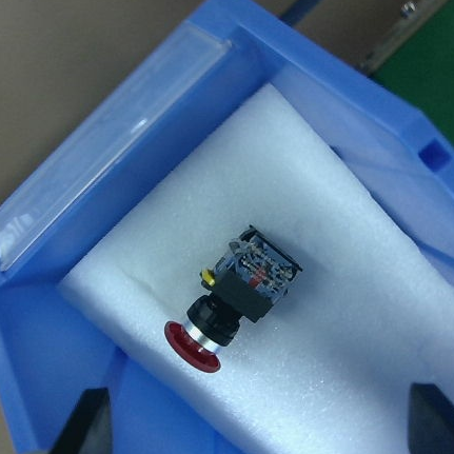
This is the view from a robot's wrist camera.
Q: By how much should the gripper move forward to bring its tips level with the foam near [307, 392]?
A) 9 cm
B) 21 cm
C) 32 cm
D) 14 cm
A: D
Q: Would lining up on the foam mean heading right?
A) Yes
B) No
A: A
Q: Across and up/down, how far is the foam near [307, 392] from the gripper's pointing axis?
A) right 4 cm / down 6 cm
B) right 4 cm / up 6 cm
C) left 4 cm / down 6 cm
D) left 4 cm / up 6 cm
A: A
